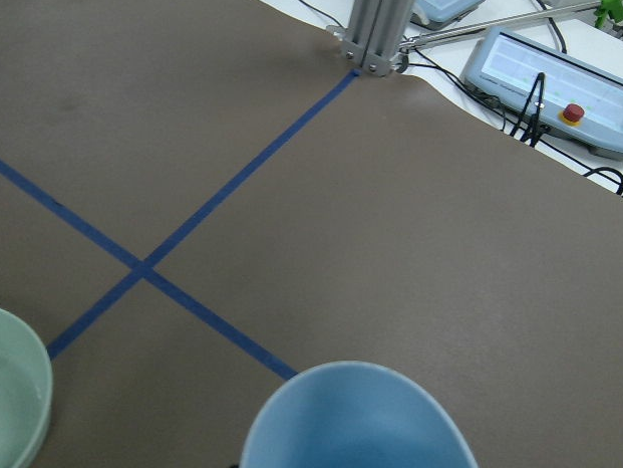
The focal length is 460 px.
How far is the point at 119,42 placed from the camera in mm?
513

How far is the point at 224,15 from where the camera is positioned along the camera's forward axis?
579 mm

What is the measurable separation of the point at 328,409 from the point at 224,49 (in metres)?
0.476

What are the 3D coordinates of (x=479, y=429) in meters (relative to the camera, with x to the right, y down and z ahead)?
(0.123, 0.143, 0.338)

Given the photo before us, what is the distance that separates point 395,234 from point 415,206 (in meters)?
0.045

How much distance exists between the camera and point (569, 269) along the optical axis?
0.445 meters

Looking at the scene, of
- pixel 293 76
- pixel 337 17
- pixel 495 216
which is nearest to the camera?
pixel 495 216

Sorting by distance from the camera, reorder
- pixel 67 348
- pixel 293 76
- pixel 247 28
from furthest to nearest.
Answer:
pixel 247 28 > pixel 293 76 > pixel 67 348

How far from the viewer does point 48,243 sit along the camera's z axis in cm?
35.8

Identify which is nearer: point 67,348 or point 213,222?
point 67,348

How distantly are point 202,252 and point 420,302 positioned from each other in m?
0.187

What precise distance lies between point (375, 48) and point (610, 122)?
461 mm

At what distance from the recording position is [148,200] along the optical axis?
39.8 cm

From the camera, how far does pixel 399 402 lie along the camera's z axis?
0.546 feet

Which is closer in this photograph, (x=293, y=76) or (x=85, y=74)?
(x=85, y=74)

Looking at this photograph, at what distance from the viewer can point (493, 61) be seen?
2.589ft

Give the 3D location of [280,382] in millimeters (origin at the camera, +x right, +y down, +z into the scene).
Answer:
(-22, 106, 330)

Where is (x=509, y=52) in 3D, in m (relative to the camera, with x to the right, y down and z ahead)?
(0.351, -0.321, 0.817)

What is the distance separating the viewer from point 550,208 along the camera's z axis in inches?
19.27

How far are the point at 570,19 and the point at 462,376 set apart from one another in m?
0.981

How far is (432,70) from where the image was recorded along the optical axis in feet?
2.569

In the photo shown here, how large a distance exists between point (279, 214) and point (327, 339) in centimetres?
12.3

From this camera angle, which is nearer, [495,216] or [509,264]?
[509,264]
